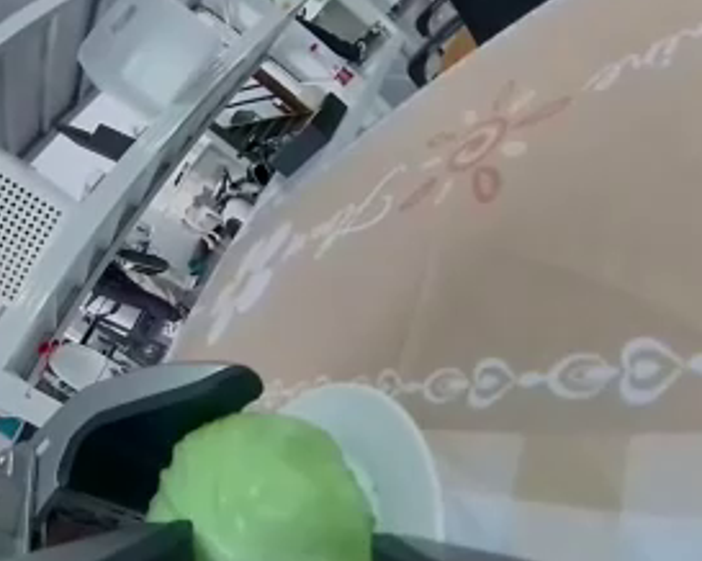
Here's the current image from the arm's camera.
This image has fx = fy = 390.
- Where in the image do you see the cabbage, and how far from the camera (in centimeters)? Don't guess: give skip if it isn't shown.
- 258,490, 10.1 cm
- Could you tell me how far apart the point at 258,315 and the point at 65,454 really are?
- approximately 24.4 cm
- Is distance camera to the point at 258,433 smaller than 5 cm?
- no
